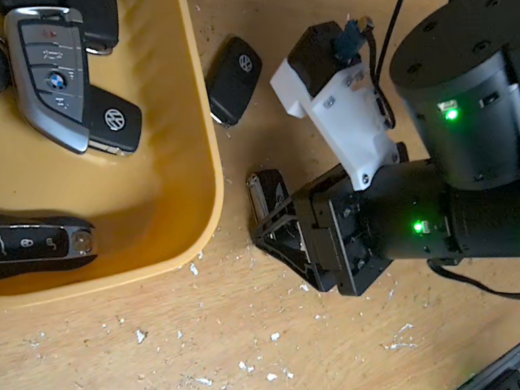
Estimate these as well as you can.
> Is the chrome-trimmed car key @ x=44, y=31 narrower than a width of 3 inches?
Yes
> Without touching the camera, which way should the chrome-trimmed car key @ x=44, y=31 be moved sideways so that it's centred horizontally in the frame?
Right
